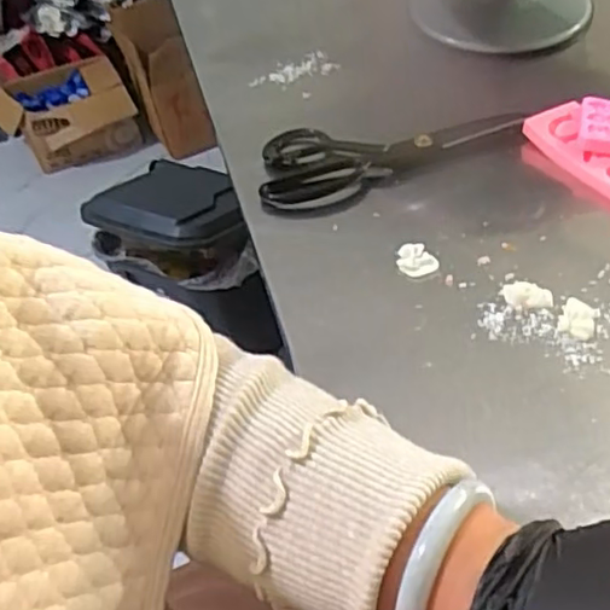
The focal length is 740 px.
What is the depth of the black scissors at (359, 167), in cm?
58.0
